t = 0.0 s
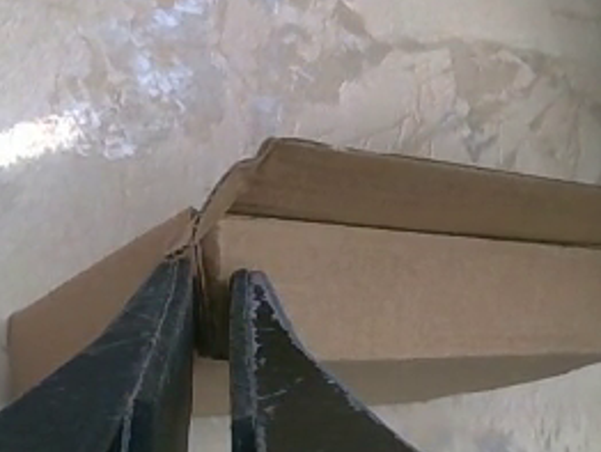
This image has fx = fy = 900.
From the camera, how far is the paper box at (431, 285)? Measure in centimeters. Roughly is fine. 18 cm
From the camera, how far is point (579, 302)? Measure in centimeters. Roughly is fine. 21 cm
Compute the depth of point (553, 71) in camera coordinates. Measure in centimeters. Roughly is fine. 37 cm
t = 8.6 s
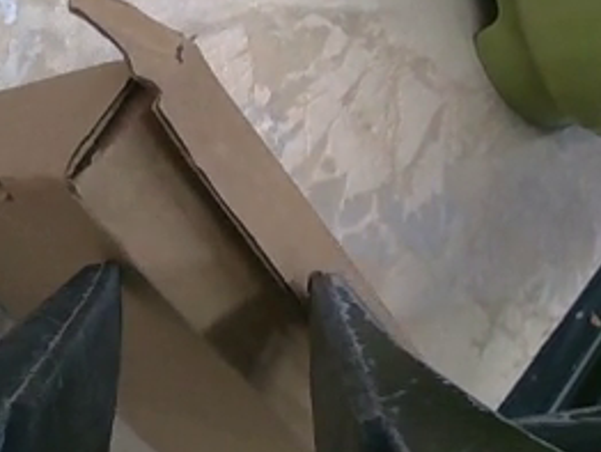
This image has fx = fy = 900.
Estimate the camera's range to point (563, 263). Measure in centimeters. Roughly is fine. 41 cm
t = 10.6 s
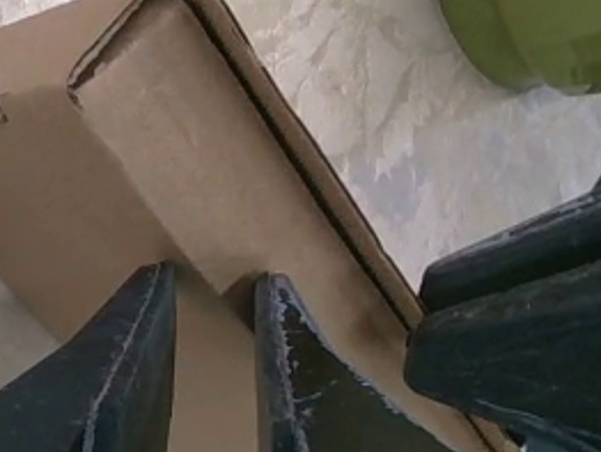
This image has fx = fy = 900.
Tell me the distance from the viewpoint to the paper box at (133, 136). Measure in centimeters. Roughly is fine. 13 cm
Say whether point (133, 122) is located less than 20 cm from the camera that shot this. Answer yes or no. yes
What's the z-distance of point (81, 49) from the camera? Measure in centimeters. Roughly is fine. 13 cm
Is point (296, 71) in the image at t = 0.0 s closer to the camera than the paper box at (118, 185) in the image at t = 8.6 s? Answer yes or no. no
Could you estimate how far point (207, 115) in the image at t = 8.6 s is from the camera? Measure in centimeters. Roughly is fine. 14 cm
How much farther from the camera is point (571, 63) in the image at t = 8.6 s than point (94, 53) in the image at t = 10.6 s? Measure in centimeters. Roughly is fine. 21 cm
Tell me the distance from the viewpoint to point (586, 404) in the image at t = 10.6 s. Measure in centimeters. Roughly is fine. 14 cm
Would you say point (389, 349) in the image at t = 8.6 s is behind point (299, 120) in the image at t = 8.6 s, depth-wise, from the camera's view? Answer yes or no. no
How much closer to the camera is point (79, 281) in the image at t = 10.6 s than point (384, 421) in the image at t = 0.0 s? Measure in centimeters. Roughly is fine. 10 cm
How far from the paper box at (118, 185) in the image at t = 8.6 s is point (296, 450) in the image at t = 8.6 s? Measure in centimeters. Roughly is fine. 7 cm
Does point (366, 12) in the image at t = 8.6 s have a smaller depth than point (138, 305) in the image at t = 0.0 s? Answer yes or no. no
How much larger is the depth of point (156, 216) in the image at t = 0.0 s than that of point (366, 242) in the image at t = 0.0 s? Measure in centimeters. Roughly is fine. 7 cm
